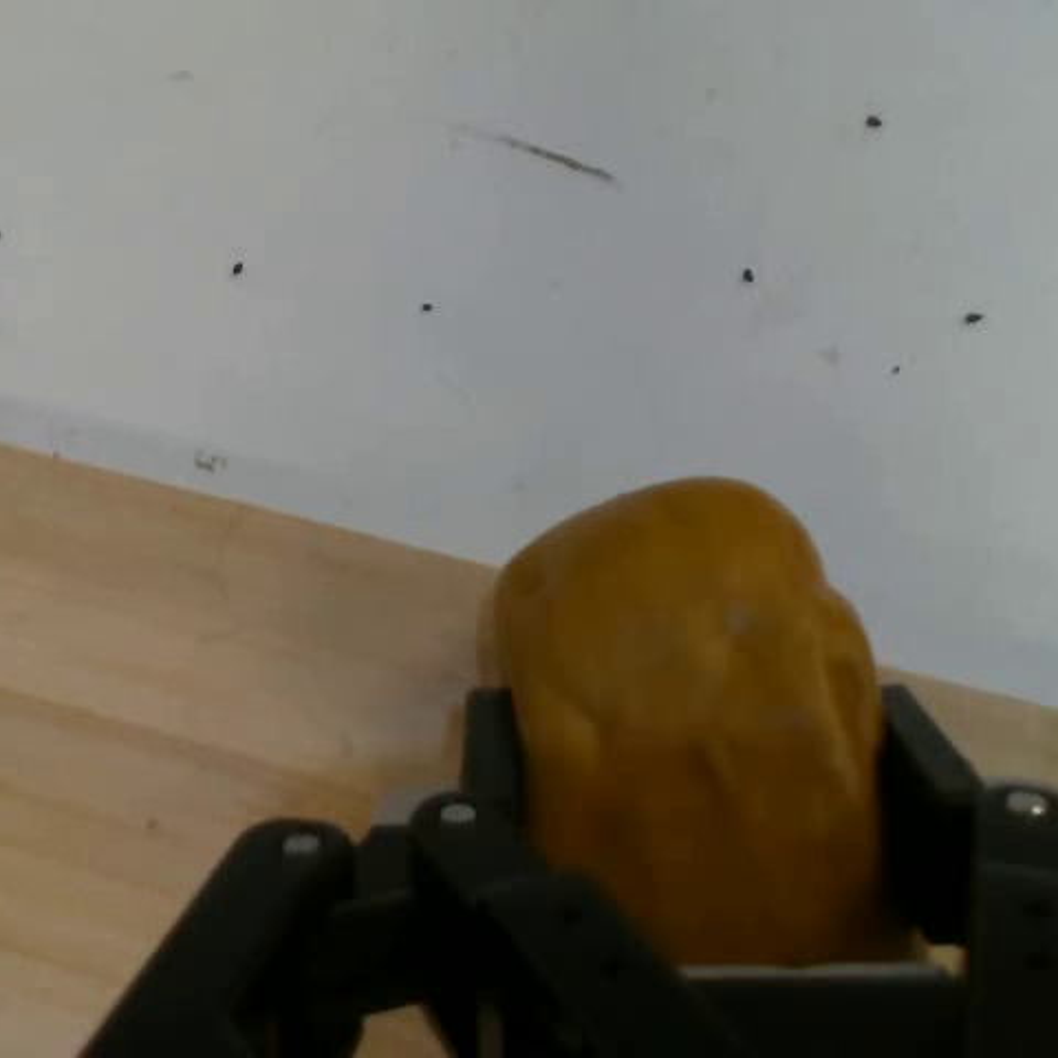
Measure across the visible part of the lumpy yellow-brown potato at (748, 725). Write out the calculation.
Physical size ≈ 4.3 cm
Endpoints: (524, 759), (880, 706)
Size in the image = √((880 − 524)² + (759 − 706)²) = 360 px
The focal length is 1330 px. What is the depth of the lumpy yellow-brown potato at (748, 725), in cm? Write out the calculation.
Depth = focal length × physical size / size in the image = 1330 × 4.3 / 360 = 15.9 cm
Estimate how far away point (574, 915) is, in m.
0.110
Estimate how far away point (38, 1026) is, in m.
0.228
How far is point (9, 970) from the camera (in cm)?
23.2
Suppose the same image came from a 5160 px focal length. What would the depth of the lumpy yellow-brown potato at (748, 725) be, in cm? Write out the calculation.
Depth = focal length × physical size / size in the image = 5160 × 4.3 / 360 = 61.6 cm
